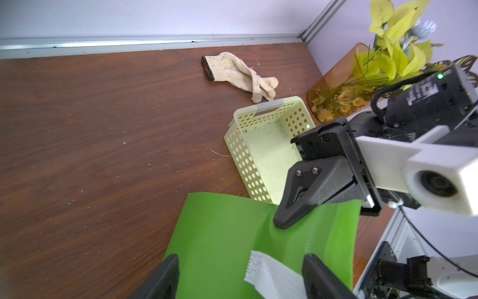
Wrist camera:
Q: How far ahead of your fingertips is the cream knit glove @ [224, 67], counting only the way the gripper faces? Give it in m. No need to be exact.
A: Around 0.42 meters
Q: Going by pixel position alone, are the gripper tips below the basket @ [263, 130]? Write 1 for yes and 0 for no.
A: 1
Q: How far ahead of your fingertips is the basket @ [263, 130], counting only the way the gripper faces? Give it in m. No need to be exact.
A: Around 0.37 meters
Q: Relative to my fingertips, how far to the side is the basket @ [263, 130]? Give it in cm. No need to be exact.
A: 6 centimeters right
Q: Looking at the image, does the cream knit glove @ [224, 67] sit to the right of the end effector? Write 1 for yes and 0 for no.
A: 0
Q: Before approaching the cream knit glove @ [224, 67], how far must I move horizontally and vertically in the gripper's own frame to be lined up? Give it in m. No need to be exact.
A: 0.04 meters left, 0.10 meters up
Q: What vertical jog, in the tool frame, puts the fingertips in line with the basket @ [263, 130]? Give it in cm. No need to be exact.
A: 4 centimeters down
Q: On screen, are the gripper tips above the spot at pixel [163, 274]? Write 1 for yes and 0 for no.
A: 1
